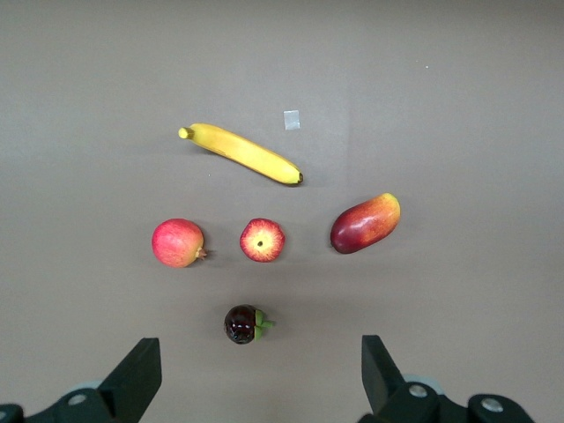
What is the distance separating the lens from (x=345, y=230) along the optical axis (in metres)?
0.515

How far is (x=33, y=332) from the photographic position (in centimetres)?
60.7

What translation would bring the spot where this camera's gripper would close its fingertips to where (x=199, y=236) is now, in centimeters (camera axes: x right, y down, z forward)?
(-12.4, -2.9, 37.3)

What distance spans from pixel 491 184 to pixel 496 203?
0.104 feet

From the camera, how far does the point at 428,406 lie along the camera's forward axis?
0.097m

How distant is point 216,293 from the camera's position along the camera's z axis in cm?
58.5

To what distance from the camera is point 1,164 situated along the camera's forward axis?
1.899ft

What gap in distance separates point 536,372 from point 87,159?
83.9 cm

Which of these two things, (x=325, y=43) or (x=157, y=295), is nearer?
(x=325, y=43)

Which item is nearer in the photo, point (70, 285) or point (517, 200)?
point (517, 200)

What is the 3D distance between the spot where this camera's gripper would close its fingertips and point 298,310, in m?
0.431

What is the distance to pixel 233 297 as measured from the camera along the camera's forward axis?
585mm

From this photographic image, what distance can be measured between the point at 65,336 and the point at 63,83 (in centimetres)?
43.8

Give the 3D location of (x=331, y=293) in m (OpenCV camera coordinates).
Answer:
(0.079, 0.133, 0.577)

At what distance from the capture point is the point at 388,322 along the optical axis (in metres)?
0.577

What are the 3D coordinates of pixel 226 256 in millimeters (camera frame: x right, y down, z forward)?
(-99, 70, 578)

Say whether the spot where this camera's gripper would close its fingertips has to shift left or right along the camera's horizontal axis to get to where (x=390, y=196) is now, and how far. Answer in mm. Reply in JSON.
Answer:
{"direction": "right", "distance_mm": 173}

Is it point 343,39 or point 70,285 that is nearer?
point 343,39

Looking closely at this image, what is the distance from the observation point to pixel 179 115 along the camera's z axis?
0.558 meters

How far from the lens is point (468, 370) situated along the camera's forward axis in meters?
0.579

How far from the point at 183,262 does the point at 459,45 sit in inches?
21.49

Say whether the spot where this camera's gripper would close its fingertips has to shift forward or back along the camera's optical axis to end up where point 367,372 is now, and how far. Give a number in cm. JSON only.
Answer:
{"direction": "back", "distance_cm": 2.3}

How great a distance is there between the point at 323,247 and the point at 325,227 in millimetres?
33

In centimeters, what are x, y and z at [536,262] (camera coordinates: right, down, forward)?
(41.3, 7.7, 55.6)

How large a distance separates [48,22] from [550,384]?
1.028m
